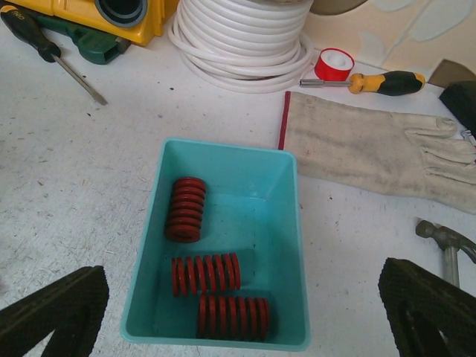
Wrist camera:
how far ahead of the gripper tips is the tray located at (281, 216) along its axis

13.0 centimeters

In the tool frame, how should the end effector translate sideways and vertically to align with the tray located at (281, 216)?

Right by 3.4 centimeters and down by 6.4 centimeters

